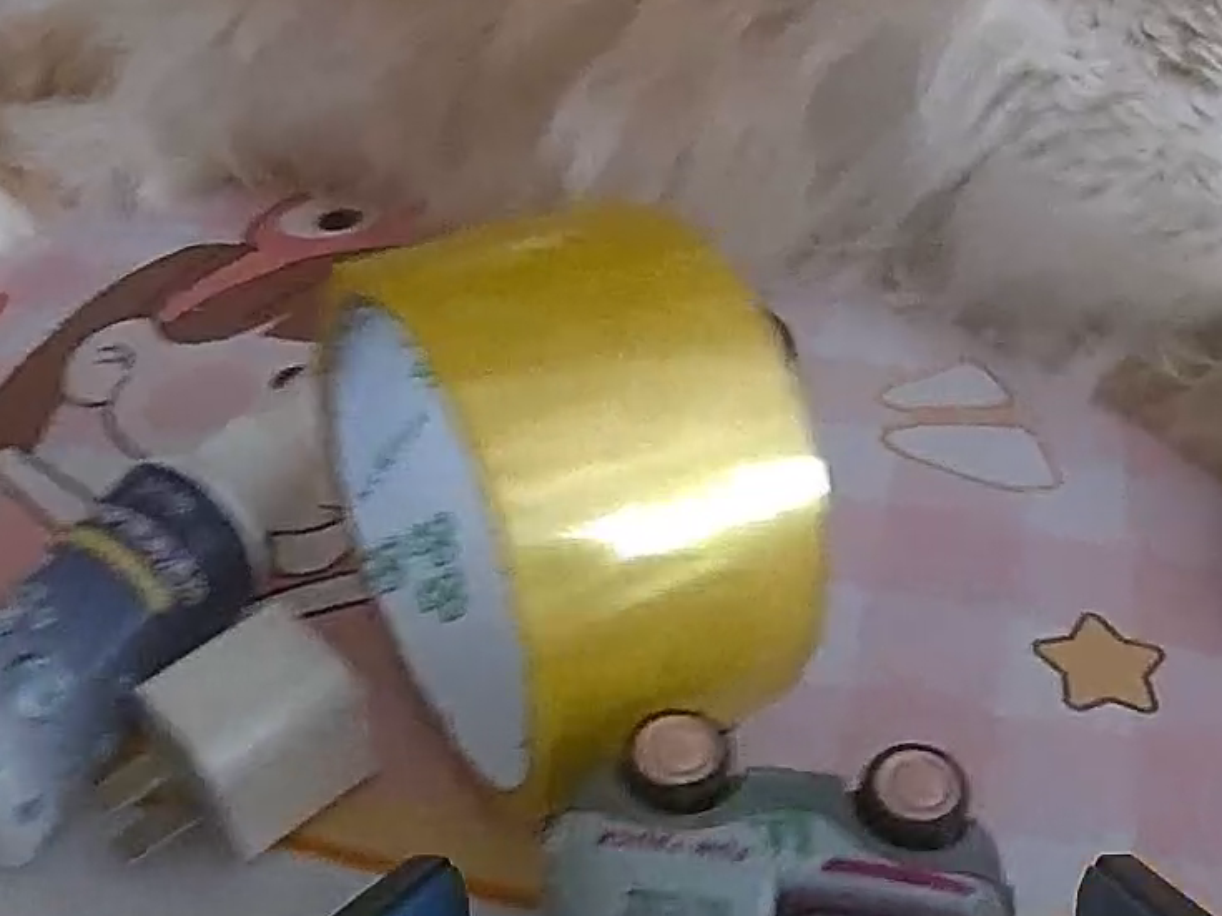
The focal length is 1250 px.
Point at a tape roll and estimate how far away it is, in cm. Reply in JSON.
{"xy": [584, 484], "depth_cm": 14.0}
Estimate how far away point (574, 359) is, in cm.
14.3
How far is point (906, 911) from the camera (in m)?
0.144
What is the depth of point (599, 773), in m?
0.154
